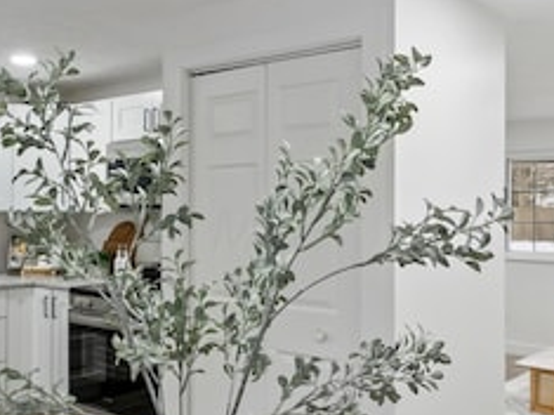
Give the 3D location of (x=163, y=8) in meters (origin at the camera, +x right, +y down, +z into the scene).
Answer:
(-0.55, -0.95, 3.38)

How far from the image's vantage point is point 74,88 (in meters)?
5.46

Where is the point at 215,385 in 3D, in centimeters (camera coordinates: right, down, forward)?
(-30, 83, 331)

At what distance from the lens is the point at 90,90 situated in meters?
5.42

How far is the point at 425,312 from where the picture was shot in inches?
115

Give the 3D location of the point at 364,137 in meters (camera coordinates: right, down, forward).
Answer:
(0.10, -0.08, 0.86)

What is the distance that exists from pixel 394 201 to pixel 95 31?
1986 millimetres

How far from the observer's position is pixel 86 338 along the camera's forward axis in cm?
443

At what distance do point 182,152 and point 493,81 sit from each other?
4.94ft

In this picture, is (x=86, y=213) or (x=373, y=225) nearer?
(x=86, y=213)

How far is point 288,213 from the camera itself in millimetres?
874

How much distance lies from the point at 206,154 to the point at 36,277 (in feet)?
7.27

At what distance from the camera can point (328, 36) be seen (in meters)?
2.94

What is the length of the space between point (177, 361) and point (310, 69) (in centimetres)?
234

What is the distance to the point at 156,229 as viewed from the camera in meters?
0.97

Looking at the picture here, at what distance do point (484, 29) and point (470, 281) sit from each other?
1161 millimetres

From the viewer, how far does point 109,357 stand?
431cm

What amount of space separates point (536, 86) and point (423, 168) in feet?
10.1

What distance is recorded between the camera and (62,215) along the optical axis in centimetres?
92
